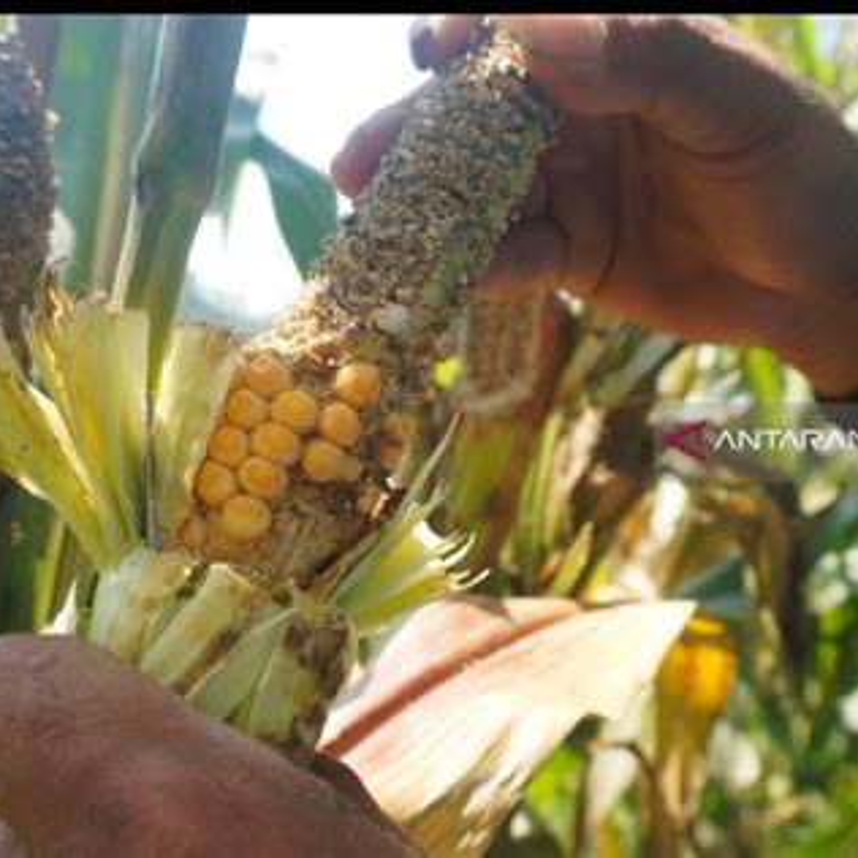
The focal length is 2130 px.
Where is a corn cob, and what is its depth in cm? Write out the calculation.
Position in the image: (370, 324)
Opposite edges: (245, 563), (511, 52)
Size in the image = √((511 - 245)² + (563 - 52)²) = 576 px
Actual size ≈ 14.1 cm
Distance from the camera = focal length × actual size / size in the image = 2130 × 14.1 / 576 = 52.1 cm
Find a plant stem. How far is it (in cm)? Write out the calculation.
Position in the image: (177, 166)
Opposite edges: (150, 384), (207, 17)
Size in the image = √((207 - 150)² + (384 - 17)²) = 371 px
Actual size ≈ 9.6 cm
Distance from the camera = focal length × actual size / size in the image = 2130 × 9.6 / 371 = 55.1 cm
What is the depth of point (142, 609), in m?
0.49
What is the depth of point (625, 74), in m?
0.65
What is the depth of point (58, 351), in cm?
50.9
